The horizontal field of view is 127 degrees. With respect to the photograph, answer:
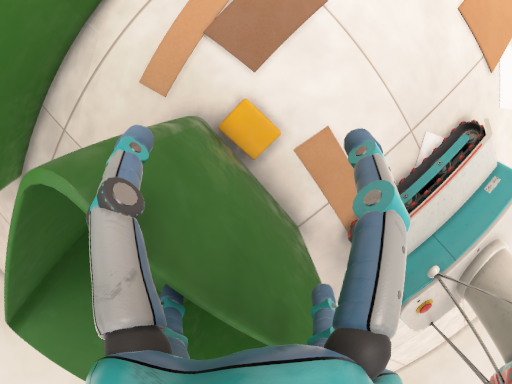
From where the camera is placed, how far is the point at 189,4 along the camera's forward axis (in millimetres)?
329

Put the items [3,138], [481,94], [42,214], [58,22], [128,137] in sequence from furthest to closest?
[481,94], [3,138], [58,22], [42,214], [128,137]

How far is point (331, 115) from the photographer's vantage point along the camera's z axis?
0.439 metres

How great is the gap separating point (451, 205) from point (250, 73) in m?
0.522

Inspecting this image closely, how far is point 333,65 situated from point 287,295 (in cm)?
41.4

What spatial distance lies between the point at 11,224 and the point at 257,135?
40.3cm

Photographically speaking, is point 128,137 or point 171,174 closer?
point 128,137

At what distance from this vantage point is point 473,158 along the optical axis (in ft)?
1.126

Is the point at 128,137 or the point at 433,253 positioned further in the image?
the point at 433,253

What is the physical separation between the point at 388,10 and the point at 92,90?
0.671 m

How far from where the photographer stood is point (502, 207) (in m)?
0.296

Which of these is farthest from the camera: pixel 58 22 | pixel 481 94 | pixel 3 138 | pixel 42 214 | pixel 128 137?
pixel 481 94

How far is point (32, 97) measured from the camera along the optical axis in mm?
325

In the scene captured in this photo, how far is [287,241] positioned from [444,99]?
1.724 ft

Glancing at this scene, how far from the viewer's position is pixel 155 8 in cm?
32.8

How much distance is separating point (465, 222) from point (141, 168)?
0.594 metres

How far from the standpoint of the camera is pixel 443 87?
0.398 metres

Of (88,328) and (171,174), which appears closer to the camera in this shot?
(171,174)

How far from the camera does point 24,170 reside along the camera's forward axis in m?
0.460

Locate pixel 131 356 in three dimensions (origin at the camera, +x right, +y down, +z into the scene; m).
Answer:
(-0.022, 0.029, 0.030)

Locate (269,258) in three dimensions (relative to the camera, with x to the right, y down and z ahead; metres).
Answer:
(0.015, 0.075, 0.253)

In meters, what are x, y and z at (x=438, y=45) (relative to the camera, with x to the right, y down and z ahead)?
(0.438, -0.351, 0.351)

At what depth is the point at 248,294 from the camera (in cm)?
16.6
